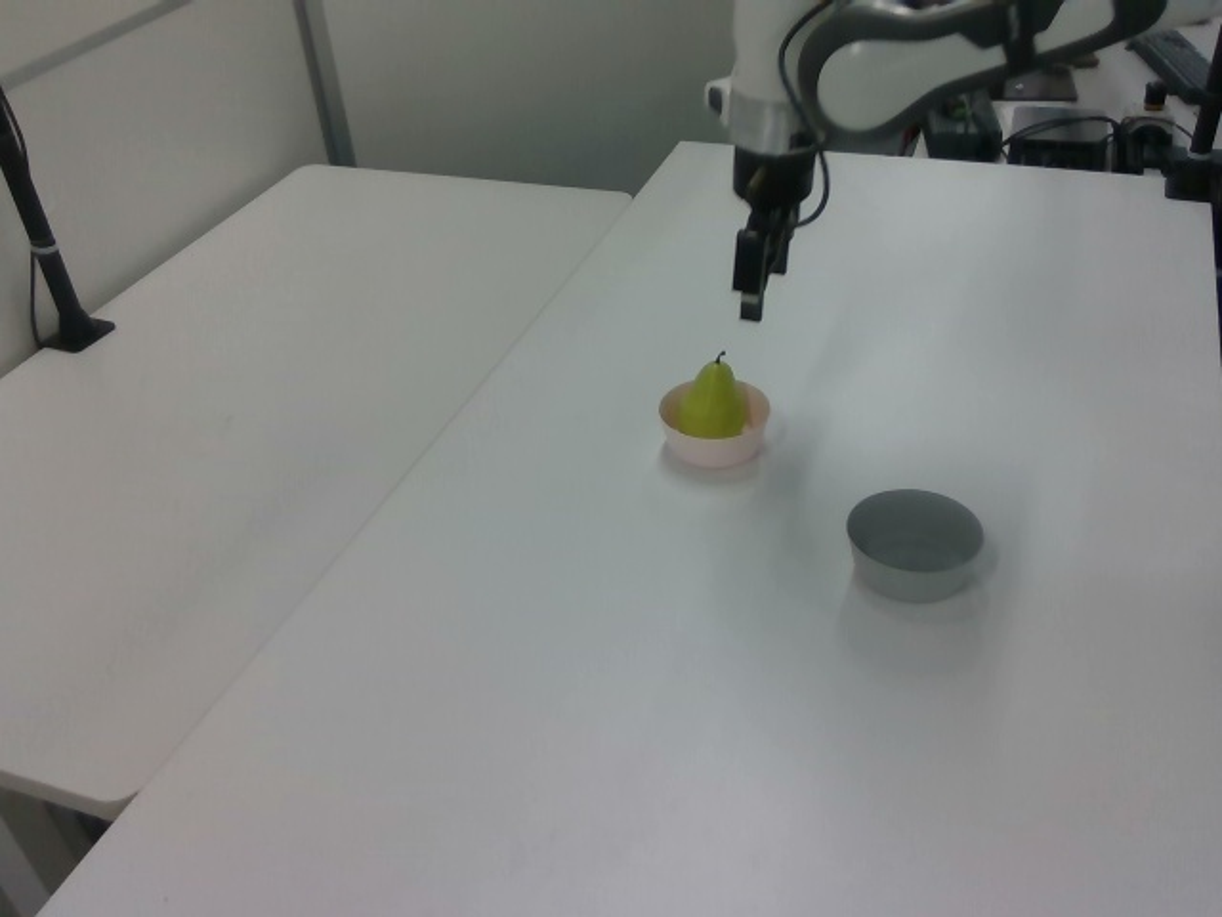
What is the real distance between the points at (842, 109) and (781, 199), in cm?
17.6
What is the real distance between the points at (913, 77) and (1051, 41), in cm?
9.6
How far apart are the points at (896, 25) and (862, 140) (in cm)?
9.3
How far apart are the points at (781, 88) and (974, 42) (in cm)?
18.7
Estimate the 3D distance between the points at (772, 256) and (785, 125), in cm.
13.1
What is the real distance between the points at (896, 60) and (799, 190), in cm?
21.0
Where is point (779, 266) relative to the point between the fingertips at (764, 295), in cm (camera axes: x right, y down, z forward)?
1.9, -3.3, 2.4
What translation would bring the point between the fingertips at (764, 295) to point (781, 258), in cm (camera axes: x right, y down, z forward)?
2.0, -3.9, 1.8
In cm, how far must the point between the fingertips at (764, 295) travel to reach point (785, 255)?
5.0
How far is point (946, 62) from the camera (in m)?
0.850
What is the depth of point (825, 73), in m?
0.875
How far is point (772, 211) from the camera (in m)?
1.062
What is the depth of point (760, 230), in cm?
106.2
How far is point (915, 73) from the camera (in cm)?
85.7
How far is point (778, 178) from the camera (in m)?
1.041
